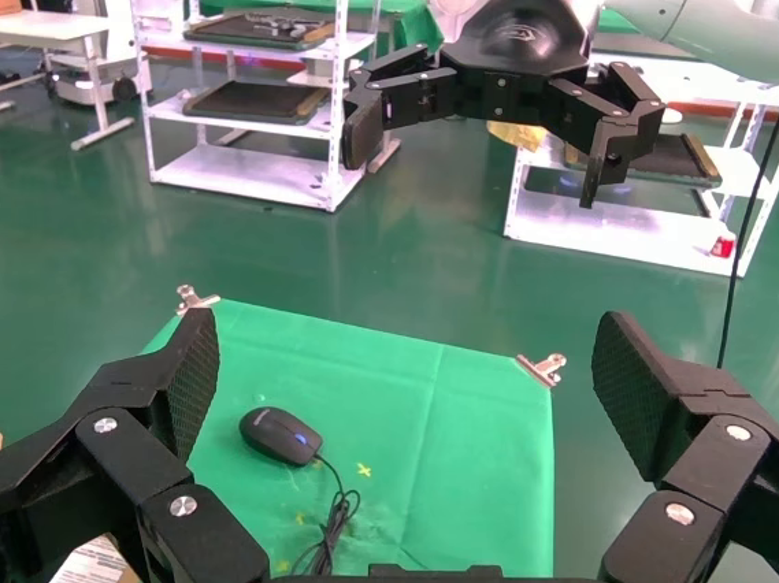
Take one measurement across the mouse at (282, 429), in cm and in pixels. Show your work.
Physical span ≈ 5.3 cm
Edge pixels: (269, 456), (290, 414)
Span in the image = sqrt((290 - 269)^2 + (456 - 414)^2) = 47 px
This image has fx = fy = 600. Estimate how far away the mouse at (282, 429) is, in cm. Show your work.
Distance = focal length * physical span / span in the image = 600 * 5.3 / 47 = 67.7 cm
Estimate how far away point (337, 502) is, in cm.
66.0
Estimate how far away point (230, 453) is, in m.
0.711
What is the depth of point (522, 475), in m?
0.709
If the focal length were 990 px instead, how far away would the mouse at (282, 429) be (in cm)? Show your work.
Distance = focal length * physical span / span in the image = 990 * 5.3 / 47 = 111.6 cm
